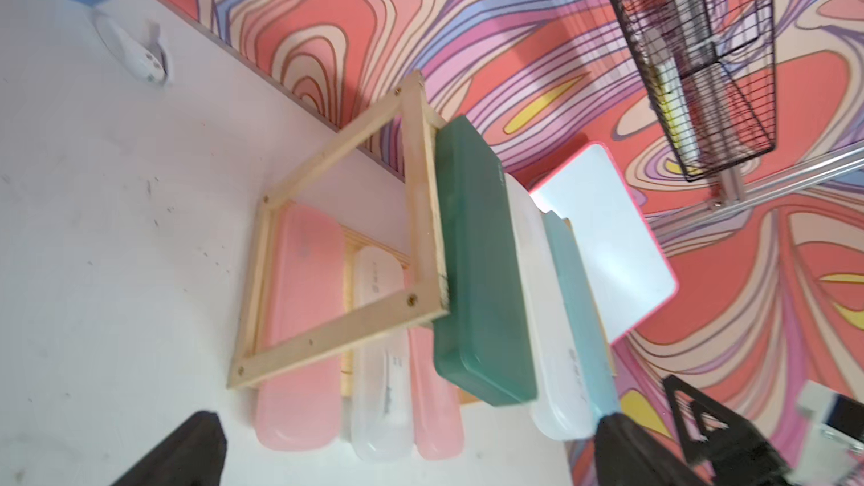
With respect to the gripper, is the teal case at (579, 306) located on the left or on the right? right
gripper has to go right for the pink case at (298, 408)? no
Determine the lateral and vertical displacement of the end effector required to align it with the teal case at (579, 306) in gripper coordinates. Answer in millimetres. 168 mm right; 161 mm down
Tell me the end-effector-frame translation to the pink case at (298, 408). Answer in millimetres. 98 mm left; 194 mm down; 160 mm forward
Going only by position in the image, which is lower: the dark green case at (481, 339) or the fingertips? the fingertips
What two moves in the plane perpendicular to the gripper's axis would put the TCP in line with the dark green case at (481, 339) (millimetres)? 36 mm right; 57 mm down
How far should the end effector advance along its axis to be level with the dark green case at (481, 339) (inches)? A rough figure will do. roughly 4 in
